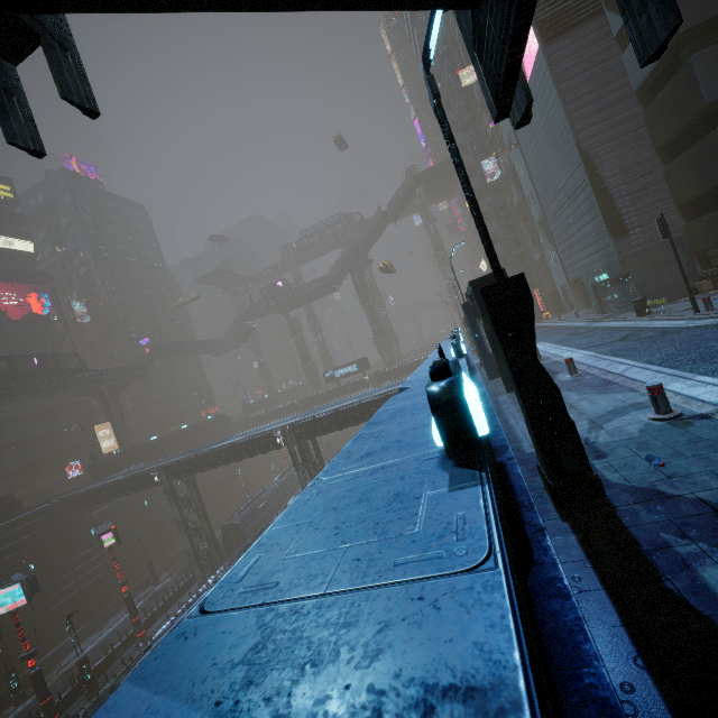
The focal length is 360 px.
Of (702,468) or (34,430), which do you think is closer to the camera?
(702,468)

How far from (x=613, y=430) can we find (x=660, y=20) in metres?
5.61

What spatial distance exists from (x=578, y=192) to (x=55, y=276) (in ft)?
256

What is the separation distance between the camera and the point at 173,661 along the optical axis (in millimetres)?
1117

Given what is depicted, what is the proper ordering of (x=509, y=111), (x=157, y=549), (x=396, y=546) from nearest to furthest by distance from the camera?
(x=396, y=546) → (x=509, y=111) → (x=157, y=549)

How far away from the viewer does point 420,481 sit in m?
1.82

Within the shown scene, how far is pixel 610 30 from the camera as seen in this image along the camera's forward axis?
18.1m

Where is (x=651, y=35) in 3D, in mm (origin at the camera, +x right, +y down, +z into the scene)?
(2765, -3062, 3396)

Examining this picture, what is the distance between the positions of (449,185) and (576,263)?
1759 inches

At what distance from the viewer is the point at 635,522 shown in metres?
3.93

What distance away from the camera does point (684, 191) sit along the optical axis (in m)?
17.1

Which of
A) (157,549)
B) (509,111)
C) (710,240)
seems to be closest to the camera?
(509,111)

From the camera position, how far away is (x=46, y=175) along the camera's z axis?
61719 mm

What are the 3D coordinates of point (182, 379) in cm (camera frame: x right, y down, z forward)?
(-3501, 411, 7112)

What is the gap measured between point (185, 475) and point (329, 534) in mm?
35180

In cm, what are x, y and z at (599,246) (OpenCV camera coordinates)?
(1380, -647, 2059)

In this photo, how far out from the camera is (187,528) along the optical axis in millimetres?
32719

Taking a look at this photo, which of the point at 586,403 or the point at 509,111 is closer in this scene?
the point at 509,111

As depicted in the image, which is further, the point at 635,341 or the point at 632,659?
the point at 635,341

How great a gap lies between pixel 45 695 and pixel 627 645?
33.2 metres

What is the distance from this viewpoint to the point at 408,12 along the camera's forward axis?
4588cm

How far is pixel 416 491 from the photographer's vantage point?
1717mm

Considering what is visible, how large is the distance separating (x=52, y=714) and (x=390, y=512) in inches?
1338
